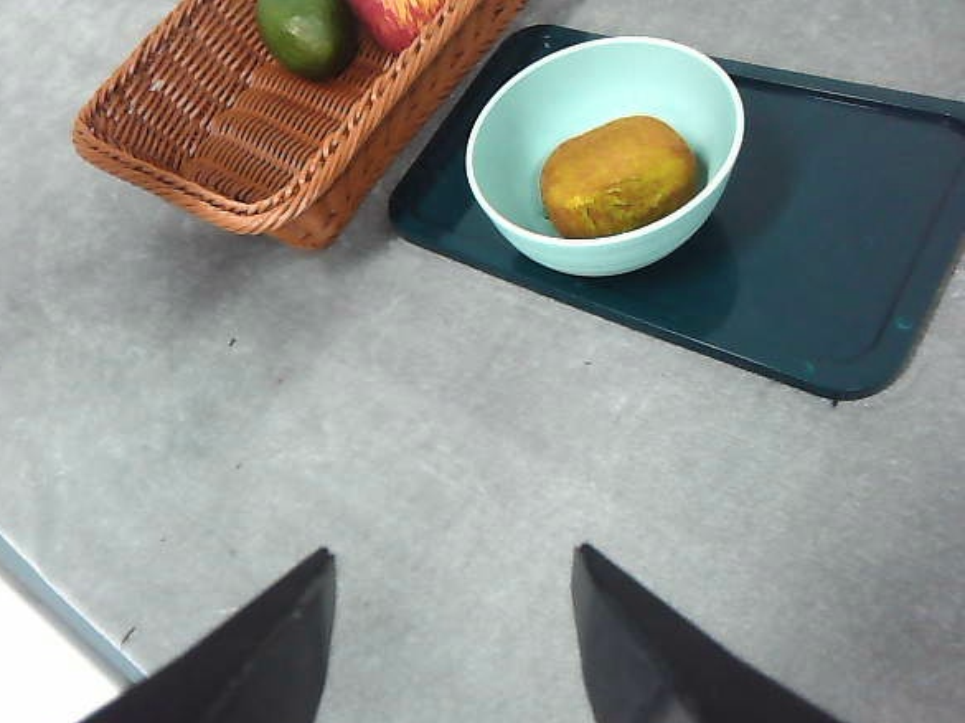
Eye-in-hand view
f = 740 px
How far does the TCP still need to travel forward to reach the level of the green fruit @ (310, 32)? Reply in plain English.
Depth-wise, along the approach, the green fruit @ (310, 32) lies in front of the fingers by 375 mm.
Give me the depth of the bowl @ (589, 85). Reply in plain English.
Judging by eye, the bowl is 366 mm from the camera.
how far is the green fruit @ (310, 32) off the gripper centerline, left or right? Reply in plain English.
The TCP must translate sideways to align with the green fruit @ (310, 32), by 81 mm left.
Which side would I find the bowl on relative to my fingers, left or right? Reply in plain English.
With respect to the fingers, the bowl is located on the right.
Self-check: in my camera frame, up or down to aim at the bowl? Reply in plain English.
As shown by the wrist cam, the gripper reaches the bowl in aim by moving up.
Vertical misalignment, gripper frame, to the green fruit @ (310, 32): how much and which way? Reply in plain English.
In the wrist view, the vertical jog that puts the tool tip in line with the green fruit @ (310, 32) is 110 mm up.
